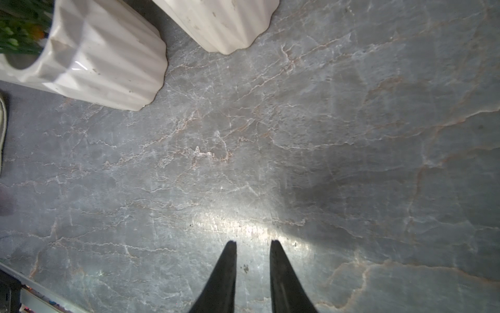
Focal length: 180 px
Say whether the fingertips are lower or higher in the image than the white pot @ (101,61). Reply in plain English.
The fingertips are lower in the image.
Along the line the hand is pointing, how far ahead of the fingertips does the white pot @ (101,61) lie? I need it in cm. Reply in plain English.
Roughly 8.1cm ahead of the tips.
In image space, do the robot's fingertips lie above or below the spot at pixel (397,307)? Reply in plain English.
In the frame, the robot's fingertips are above the spot at pixel (397,307).
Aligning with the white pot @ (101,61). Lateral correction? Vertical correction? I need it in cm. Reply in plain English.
Shift 11.2cm left and 8.6cm up.
